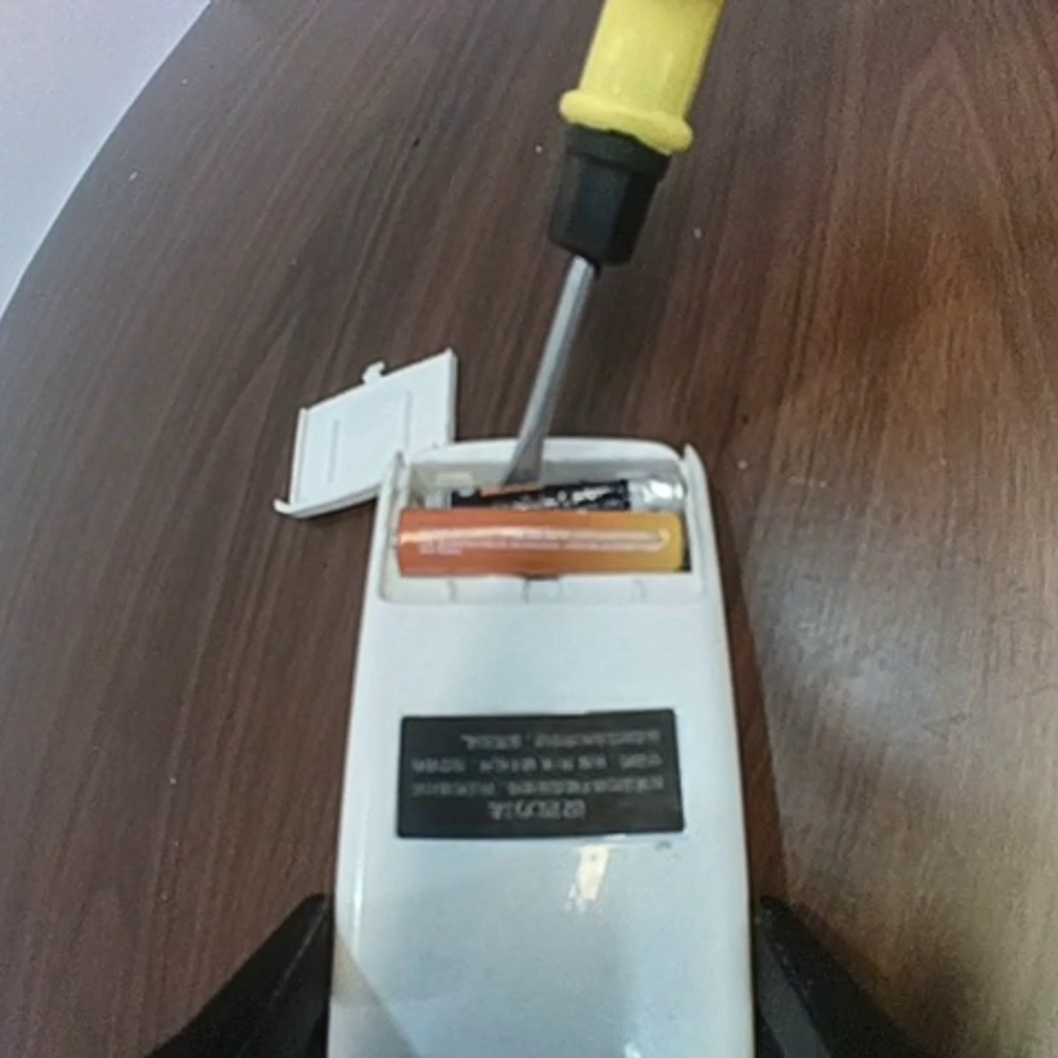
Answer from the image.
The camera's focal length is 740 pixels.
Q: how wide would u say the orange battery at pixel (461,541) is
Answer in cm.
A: 1.0
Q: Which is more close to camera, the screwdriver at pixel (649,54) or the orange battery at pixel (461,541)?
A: screwdriver
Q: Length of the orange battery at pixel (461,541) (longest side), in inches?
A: 1.7
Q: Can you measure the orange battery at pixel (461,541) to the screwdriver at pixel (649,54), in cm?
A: 7.4
